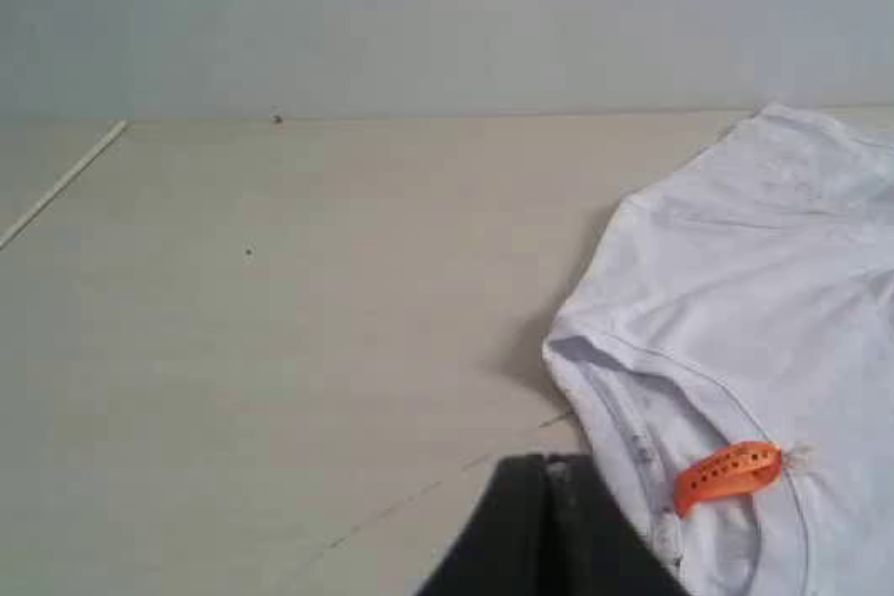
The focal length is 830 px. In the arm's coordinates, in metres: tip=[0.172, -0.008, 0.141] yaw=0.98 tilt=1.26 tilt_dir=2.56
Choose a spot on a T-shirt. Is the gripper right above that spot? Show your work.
T-shirt: pixel (842, 351)
Going straight down, the gripper lands: below the image
Error right in the image ≈ 0.148 m
Error up in the image ≈ 0.230 m
Image right, in the arm's axes = (cos(yaw), sin(yaw)) = (cos(0.98), sin(0.98)) = (0.557, 0.830)
Image up, in the arm's axes = (-sin(yaw), cos(yaw)) = (-0.830, 0.557)
Move = error right · image right + error up · image up = 0.148 · (0.557, 0.830) + 0.230 · (-0.830, 0.557) = (-0.108, 0.251) m
Target = tip + move = (0.172, -0.008) + (-0.108, 0.251) = (0.064, 0.243) m
Distance to move = √((-0.108)² + 0.251²) = 0.273 m
Lined up (within 0.02 m)? 0.273 ≥ 0.02, so no
